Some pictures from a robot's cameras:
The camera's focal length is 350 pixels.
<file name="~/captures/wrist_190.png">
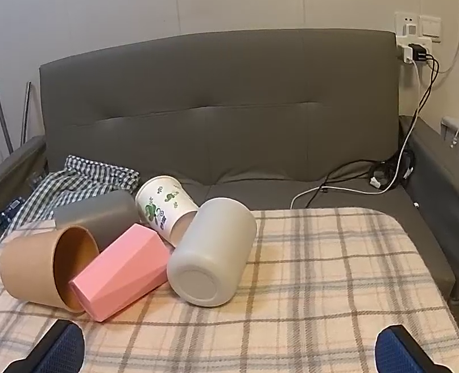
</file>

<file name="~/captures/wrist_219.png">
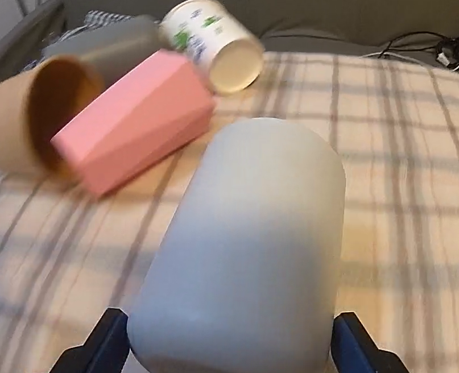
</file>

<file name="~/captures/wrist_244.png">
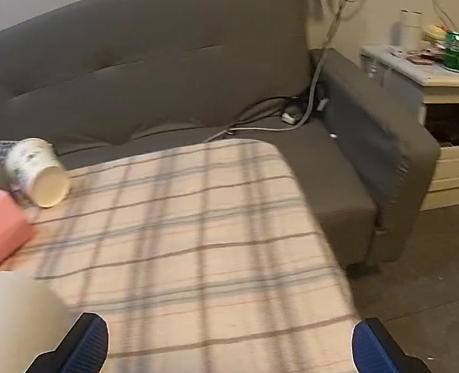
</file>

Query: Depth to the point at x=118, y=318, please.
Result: 24.1 centimetres
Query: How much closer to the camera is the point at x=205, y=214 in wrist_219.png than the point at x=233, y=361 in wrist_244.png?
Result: 9.0 centimetres
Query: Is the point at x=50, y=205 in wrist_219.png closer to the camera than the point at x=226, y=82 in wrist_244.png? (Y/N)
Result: Y
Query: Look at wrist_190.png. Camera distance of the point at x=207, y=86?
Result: 99.9 centimetres
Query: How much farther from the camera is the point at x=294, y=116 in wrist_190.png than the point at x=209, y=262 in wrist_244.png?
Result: 71.2 centimetres
